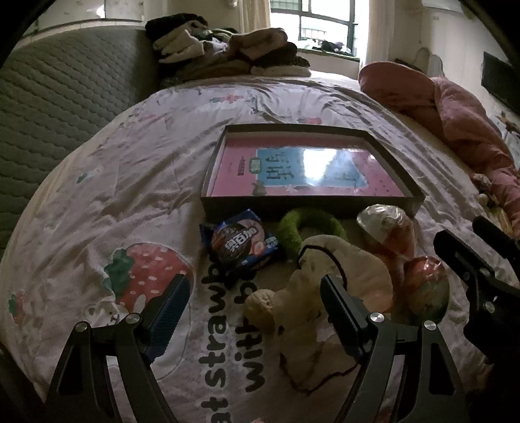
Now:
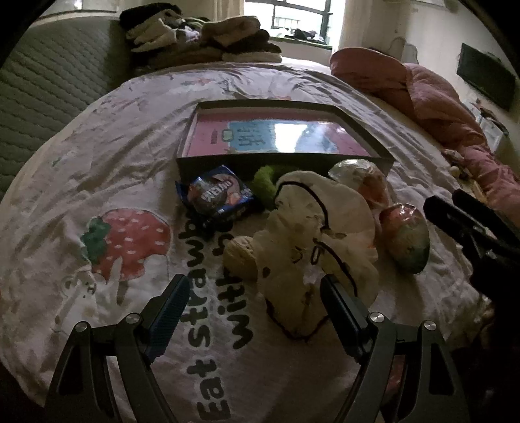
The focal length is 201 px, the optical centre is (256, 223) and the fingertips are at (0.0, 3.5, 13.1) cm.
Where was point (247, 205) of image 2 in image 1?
[271, 255]
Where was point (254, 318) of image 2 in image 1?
[268, 367]
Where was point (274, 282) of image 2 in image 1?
[289, 338]
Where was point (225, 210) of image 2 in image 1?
[249, 261]
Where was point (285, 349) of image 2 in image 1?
[290, 397]
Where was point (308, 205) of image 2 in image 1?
[330, 267]
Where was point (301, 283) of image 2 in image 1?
[313, 340]
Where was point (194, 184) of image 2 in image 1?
[218, 231]
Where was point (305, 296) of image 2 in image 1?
[315, 356]
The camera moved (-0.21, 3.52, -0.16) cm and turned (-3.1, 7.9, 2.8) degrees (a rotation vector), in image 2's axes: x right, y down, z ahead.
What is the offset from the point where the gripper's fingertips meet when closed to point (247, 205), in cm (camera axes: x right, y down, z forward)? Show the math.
In image 1: (271, 255)
Lens distortion: small
Without the rotation = (271, 255) rotated by (3.1, -7.9, -2.8) degrees = (245, 244)
Disparity in y = 244 - 205 = 39 px
Pixels from centre = 244 - 223 = 21 px
Depth = (focal length * move down - pixels from centre * move ahead) / disparity = (201 * 3.52 - 21 * (-0.16)) / 39 = (707.52 - (-3.36)) / 39 = 710.88 / 39 = 18.2 cm
Right of the camera = (x - centre x) * depth / focal length = (247 - 256) * 18.2 / 201 = -0.8 cm
Down from the camera = (y - centre y) * depth / focal length = (205 - 223) * 18.2 / 201 = -1.6 cm
Offset = (right, down, depth) - fingertips = (-0.8, -1.6, 18.2) - (0.0, 3.5, 13.1) = (-0.8, -5.1, 5.1) cm
If I closed now, would that point be between the fingertips? no
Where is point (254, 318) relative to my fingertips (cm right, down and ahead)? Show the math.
In image 1: (268, 367)
Lens distortion: too large to triangulate
Depth ≈ 13.6 cm
Right of the camera ≈ -0.1 cm
Down from the camera ≈ 7.0 cm
Offset = (right, down, depth) - fingertips = (-0.1, 7.0, 13.6) - (0.0, 3.5, 13.1) = (-0.1, 3.5, 0.5) cm
If I closed now, would that point be between the fingertips? no
